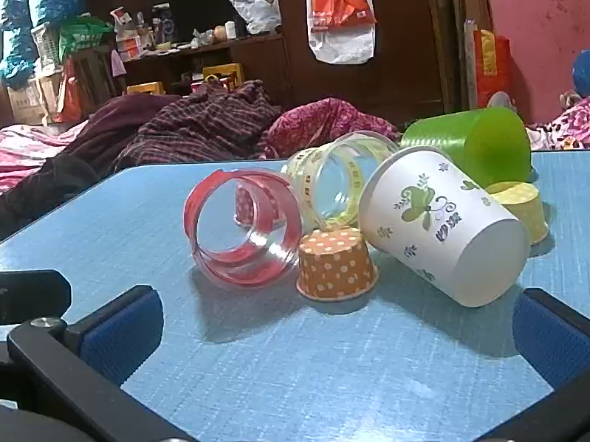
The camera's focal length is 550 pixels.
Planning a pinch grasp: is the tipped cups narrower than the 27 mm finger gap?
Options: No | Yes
No
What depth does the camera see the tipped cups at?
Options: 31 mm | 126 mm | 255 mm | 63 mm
255 mm
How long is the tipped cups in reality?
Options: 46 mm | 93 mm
93 mm
